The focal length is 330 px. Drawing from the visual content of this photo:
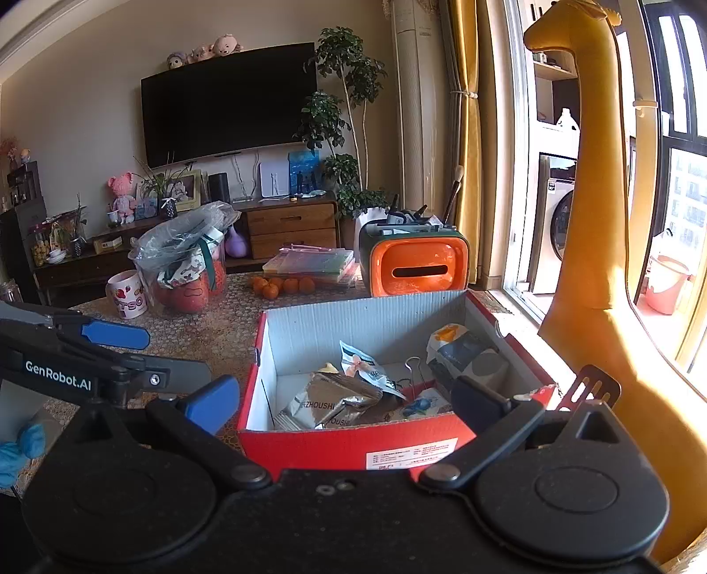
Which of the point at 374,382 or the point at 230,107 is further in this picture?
the point at 230,107

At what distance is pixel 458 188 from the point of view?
155.7 cm

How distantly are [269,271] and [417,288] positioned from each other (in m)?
0.34

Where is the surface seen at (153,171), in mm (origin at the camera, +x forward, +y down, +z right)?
(1877, -906, -1340)

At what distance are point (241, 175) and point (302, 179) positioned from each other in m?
0.42

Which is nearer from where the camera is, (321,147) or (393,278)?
(393,278)

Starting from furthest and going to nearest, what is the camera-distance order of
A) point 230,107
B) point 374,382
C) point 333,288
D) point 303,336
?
point 230,107
point 333,288
point 303,336
point 374,382

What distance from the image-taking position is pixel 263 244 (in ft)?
6.13

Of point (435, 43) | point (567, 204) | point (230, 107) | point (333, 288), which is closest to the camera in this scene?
point (333, 288)

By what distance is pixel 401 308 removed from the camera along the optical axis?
0.43 m

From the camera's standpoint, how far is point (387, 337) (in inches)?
17.68

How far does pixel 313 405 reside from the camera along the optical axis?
0.31m

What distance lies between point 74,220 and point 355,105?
2206 mm

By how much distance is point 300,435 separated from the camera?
0.751ft

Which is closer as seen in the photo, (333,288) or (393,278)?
(393,278)

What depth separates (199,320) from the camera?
24.48 inches

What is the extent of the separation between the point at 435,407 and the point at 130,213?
8.066ft

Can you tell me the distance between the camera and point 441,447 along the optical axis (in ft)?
0.84

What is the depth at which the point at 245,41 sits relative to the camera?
1.55 meters

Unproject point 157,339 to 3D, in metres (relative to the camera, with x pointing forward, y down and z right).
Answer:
(0.563, 0.074, -0.367)

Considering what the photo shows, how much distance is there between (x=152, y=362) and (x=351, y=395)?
206 mm

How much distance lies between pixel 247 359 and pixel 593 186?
28.44 inches

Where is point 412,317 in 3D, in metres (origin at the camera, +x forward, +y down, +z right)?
(0.441, 0.021, 0.089)
